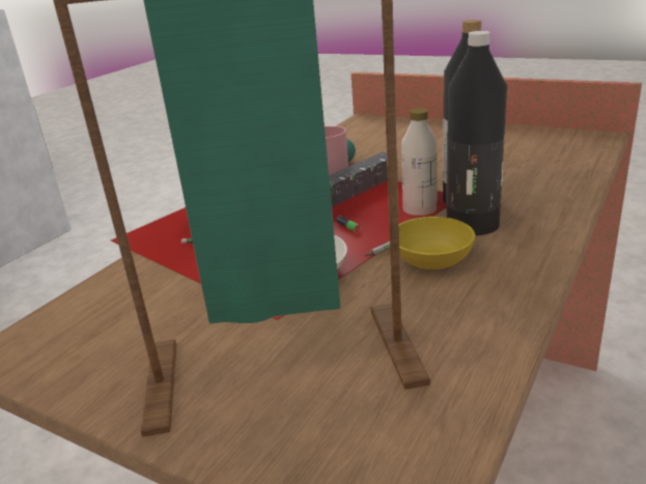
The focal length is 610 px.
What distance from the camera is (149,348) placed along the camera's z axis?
2.278 feet

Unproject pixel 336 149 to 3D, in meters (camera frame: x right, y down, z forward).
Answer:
(0.026, -0.178, 1.182)

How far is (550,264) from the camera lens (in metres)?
0.90

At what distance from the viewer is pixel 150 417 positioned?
66.6 cm

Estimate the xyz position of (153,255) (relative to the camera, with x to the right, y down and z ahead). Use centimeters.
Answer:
(-28.4, 2.3, 103.0)

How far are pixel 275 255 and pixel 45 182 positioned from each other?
2314 millimetres

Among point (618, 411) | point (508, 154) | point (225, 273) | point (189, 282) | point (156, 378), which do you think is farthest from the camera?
point (618, 411)

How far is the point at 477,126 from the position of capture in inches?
36.09

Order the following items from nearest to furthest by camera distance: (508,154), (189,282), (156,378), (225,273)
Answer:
1. (225,273)
2. (156,378)
3. (189,282)
4. (508,154)

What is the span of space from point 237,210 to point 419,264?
0.35m

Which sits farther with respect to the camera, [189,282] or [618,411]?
[618,411]

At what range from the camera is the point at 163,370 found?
0.74 meters

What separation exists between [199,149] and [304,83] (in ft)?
0.39

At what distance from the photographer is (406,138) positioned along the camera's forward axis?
103.8cm

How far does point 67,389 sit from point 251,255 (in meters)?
0.30

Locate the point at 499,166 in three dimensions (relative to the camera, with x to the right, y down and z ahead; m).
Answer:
(0.275, -0.118, 0.959)

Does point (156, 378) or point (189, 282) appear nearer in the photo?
point (156, 378)

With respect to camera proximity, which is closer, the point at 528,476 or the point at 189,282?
the point at 189,282

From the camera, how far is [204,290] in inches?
26.38

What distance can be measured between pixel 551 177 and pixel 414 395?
678 mm

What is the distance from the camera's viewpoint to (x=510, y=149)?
1342 mm

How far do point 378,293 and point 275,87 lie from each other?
15.08 inches

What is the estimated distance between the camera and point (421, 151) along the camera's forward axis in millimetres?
1029
